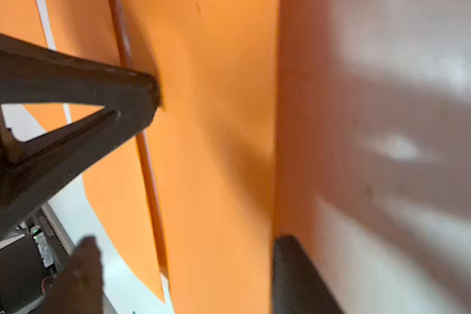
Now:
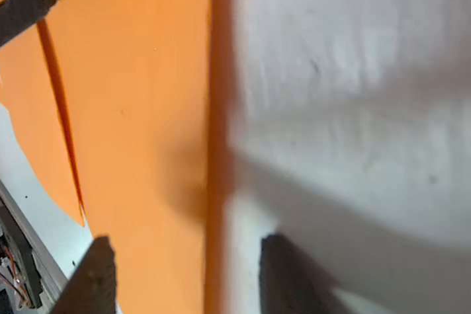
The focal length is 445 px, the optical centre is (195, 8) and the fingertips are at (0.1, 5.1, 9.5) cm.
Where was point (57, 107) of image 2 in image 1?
[146, 195]
